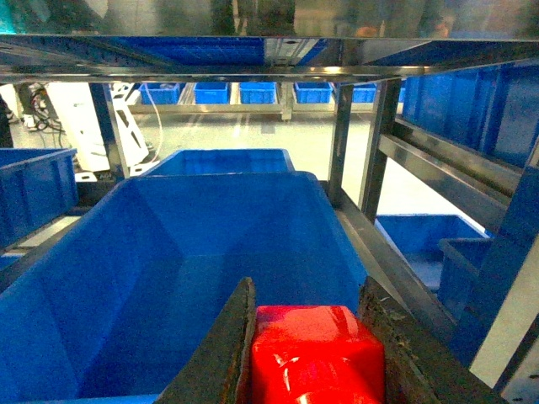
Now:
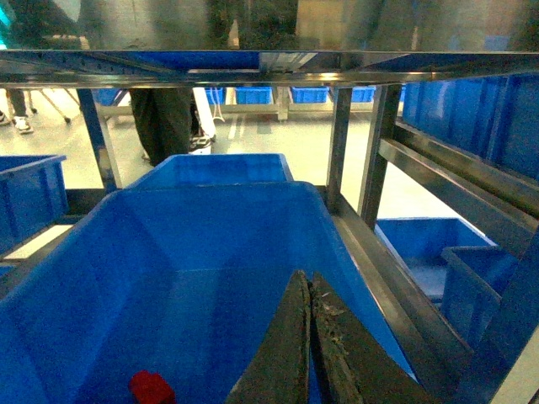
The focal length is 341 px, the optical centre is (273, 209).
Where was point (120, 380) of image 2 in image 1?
[132, 350]
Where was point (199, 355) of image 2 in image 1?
[205, 330]
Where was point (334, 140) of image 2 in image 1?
[336, 138]
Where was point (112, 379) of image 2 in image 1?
[125, 349]
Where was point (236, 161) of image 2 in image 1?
[240, 155]
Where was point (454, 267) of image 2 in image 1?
[450, 257]
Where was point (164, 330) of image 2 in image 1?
[172, 308]
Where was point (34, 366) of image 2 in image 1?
[57, 329]
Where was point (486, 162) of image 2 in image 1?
[481, 155]
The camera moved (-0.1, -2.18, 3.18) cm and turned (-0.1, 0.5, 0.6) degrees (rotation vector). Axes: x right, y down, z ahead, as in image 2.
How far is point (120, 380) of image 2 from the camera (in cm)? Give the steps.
Same point in image 1: (132, 350)
Lens distortion: small
With the camera's turn undone = (132, 350) rotated by (0.1, -0.5, -0.6) degrees = (130, 351)
Parallax in y = 351 - 380 = -29 px
Pixels from centre = 351 - 209 = 142 px
Depth = (focal length × move down - pixels from centre × move ahead) / parallax = (341 × (-2.18) - 142 × 3.18) / (-29) = (-743.38 - 451.56) / (-29) = -1194.94 / (-29) = 41.2 cm
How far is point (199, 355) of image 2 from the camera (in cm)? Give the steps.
Same point in image 1: (205, 330)
Lens distortion: small
With the camera's turn undone = (205, 330) rotated by (0.1, -0.5, -0.6) degrees = (203, 330)
Parallax in y = 330 - 355 = -25 px
Pixels from centre = 330 - 209 = 121 px
Depth = (focal length × move down - pixels from centre × move ahead) / parallax = (341 × (-2.18) - 121 × 3.18) / (-25) = (-743.38 - 384.78) / (-25) = -1128.16 / (-25) = 45.1 cm
